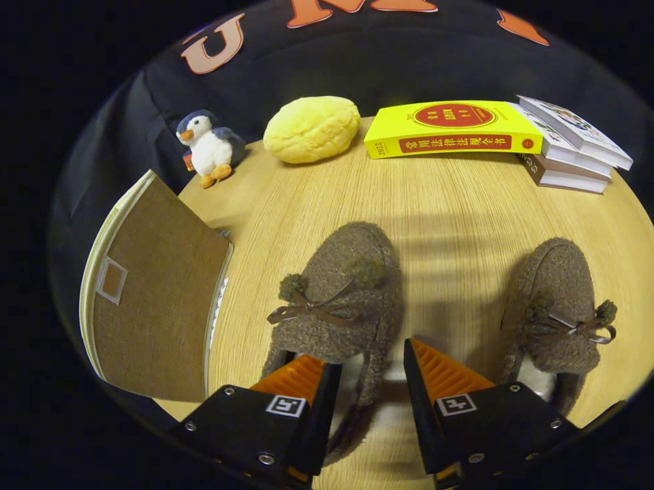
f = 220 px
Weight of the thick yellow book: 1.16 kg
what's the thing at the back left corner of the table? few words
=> a penguin plush toy
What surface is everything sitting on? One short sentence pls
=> The things are on a light wood-grain tabletop.
the table located at column 449, row 203 or the spot at pixel column 388, row 176 nearer to camera
=> the table located at column 449, row 203
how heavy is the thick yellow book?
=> 1.16 kg
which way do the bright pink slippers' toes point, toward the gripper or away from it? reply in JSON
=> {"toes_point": "away from the gripper", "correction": "the slippers are brown, not bright pink"}
What is the distance between the camera and the yellow bun-shaped cushion located at column 312, row 128? Use meters.
=> 0.297 metres
